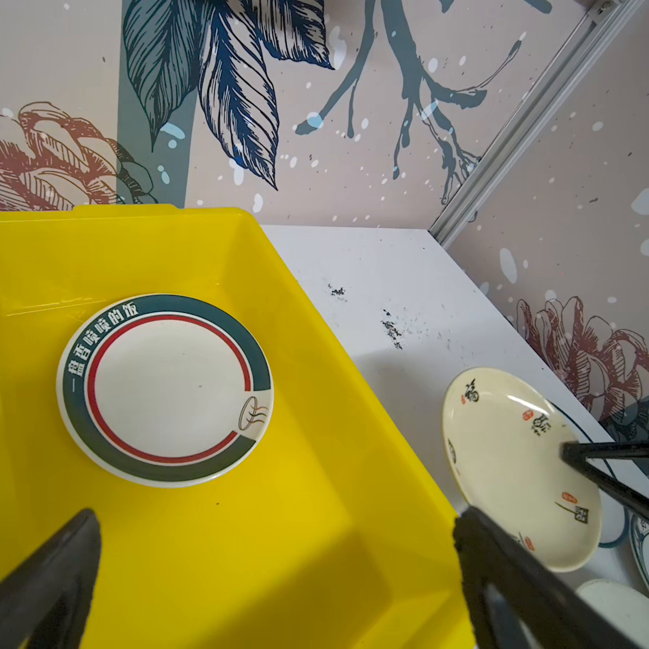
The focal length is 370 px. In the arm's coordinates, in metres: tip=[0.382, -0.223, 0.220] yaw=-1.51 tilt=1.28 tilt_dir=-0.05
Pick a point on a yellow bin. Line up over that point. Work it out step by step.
Yellow bin: at (298, 553)
Where the gripper would land: (161, 639)
Offset right in the picture ≈ 0.093 m
Offset up in the picture ≈ 0.051 m
Picture right, in the arm's axes = (cos(yaw), sin(yaw)) = (cos(-1.51), sin(-1.51)) = (0.061, -0.998)
Picture up, in the arm's axes = (-sin(yaw), cos(yaw)) = (0.998, 0.061)
Move = offset right × picture right + offset up × picture up = 0.093 × (0.061, -0.998) + 0.051 × (0.998, 0.061) = (0.057, -0.090) m
New position = tip + move = (0.382, -0.223) + (0.057, -0.090) = (0.439, -0.313) m
Length of the move = √(0.057² + (-0.090)²) = 0.107 m
Lined up to begin with (within 0.02 m)? 0.107 ≥ 0.02, so no
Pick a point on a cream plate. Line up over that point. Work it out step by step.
Cream plate: at (507, 431)
Where the gripper would land: (161, 639)
Offset right in the picture ≈ 0.272 m
Offset up in the picture ≈ 0.137 m
Picture right, in the arm's axes = (cos(yaw), sin(yaw)) = (cos(-1.51), sin(-1.51)) = (0.061, -0.998)
Picture up, in the arm's axes = (-sin(yaw), cos(yaw)) = (0.998, 0.061)
Move = offset right × picture right + offset up × picture up = 0.272 × (0.061, -0.998) + 0.137 × (0.998, 0.061) = (0.153, -0.263) m
New position = tip + move = (0.382, -0.223) + (0.153, -0.263) = (0.535, -0.486) m
Length of the move = √(0.153² + (-0.263)²) = 0.304 m
Lined up to begin with (within 0.02 m)? 0.304 ≥ 0.02, so no
